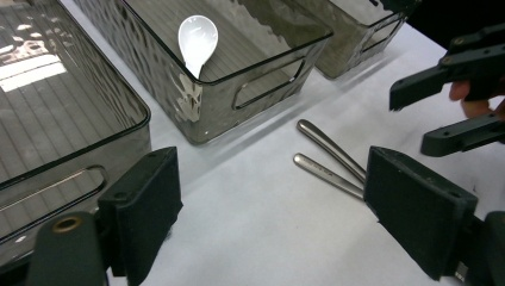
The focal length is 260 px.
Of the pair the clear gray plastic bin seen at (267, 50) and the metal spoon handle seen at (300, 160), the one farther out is the clear gray plastic bin.
